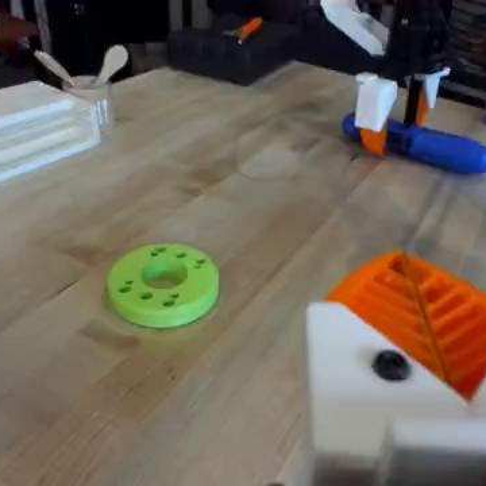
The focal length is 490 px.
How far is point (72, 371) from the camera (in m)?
0.342
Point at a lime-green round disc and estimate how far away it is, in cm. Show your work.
Pixel: (164, 278)
Edge pixels: (107, 286), (218, 286)
Span in pixels = 218 - 107 = 111 px
True span ≈ 8.7 cm
Depth = focal length · true span / span in pixels = 490 · 8.7 / 111 = 38.4 cm
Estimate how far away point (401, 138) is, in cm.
66.5
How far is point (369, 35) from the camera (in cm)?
62.9
